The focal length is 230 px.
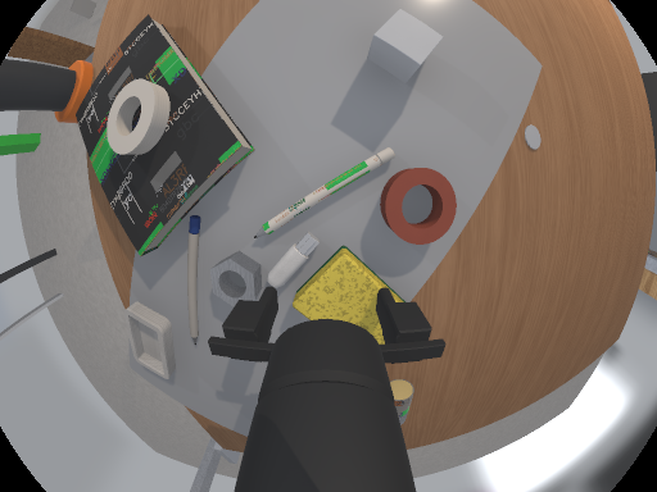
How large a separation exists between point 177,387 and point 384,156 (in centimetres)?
39.9

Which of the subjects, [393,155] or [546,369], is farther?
[546,369]

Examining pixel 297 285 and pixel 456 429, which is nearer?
pixel 297 285

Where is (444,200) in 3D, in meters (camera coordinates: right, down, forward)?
(0.084, -0.033, 0.152)

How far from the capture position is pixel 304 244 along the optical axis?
6.78 inches

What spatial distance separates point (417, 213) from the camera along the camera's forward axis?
6.87 inches

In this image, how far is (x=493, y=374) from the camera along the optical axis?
23.4cm

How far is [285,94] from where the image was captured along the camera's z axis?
0.150 meters

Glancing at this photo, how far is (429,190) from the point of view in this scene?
0.166 metres

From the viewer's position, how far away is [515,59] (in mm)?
123

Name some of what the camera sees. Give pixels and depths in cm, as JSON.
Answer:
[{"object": "nut", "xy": [229, 286], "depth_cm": 18.8}, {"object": "battery", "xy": [402, 397], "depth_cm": 20.1}, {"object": "pen", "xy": [326, 191], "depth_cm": 16.3}, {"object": "sponge", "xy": [344, 292], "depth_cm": 16.9}, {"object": "cube", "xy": [403, 45], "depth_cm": 10.5}, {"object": "plug", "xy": [293, 260], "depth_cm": 17.6}]

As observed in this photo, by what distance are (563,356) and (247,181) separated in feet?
1.861

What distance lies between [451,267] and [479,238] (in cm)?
3.7

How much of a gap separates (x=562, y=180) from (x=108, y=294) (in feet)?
8.193

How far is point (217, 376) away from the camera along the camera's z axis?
237mm

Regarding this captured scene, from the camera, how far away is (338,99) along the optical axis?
151mm

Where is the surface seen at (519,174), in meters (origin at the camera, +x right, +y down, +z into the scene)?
(0.178, -0.067, 0.160)
